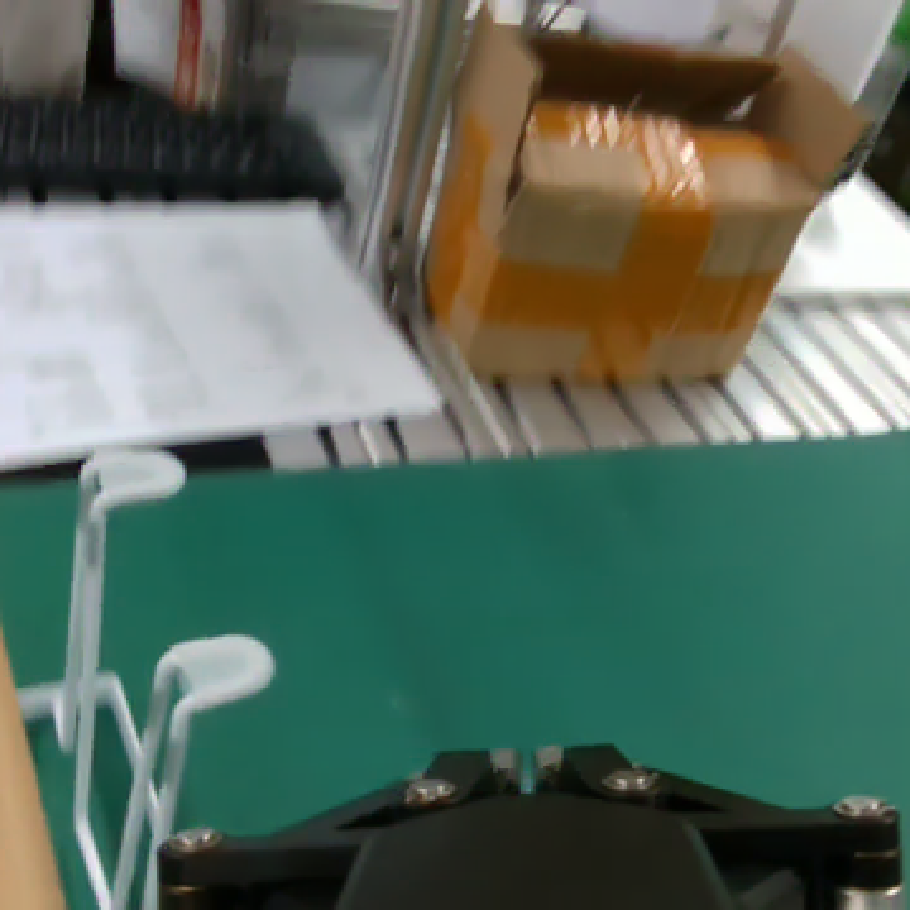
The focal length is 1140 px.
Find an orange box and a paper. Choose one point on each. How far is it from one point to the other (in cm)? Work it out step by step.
Orange box: pixel (645, 160), depth ≈ 65.9 cm
Paper: pixel (163, 327), depth ≈ 65.4 cm
Difference in the image plane ≈ 29.3 cm
Depth difference = 65.9 - 65.4 = 0.5 cm
Distance = √(difference in the image plane² + depth difference²) = √(29.3² + 0.5²) = 29.3 cm
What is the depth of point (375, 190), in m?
0.728
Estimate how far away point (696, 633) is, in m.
0.582
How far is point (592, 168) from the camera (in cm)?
63.6
